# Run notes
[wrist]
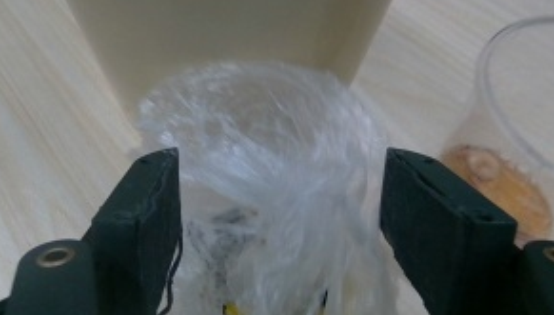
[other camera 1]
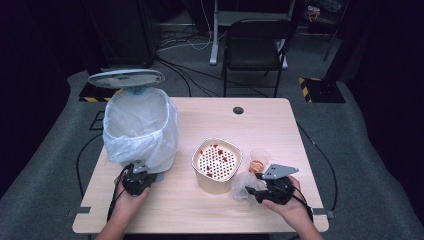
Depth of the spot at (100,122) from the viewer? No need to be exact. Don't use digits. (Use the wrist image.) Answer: Two hundred twenty millimetres
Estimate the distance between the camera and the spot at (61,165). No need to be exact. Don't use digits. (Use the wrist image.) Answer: Two hundred five millimetres
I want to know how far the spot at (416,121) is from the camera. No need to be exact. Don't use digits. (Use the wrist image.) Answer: Two hundred thirty-six millimetres
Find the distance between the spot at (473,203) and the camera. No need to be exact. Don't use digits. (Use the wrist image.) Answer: Seventy-six millimetres
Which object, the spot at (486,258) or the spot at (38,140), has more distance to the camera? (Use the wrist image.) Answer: The spot at (38,140)
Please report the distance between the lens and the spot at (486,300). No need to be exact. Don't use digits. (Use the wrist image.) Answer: Seventy-three millimetres
